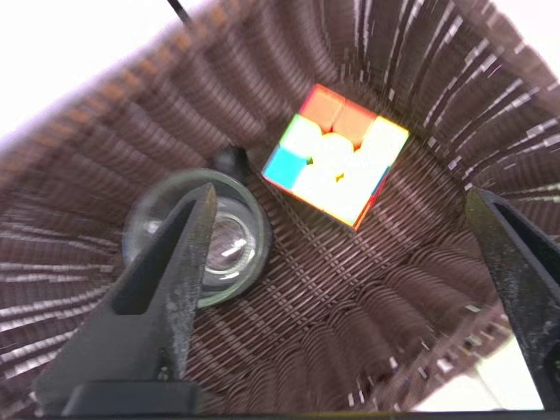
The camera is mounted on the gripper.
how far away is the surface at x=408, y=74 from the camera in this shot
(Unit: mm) About 218 millimetres.
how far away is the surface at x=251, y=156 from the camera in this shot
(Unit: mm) About 276 millimetres.
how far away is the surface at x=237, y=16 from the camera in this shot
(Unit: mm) About 185 millimetres.
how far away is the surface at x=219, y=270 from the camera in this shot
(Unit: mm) About 221 millimetres.
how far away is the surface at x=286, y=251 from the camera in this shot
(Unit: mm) About 260 millimetres.
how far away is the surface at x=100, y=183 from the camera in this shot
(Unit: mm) About 227 millimetres.
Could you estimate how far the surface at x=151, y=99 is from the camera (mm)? About 197 millimetres.
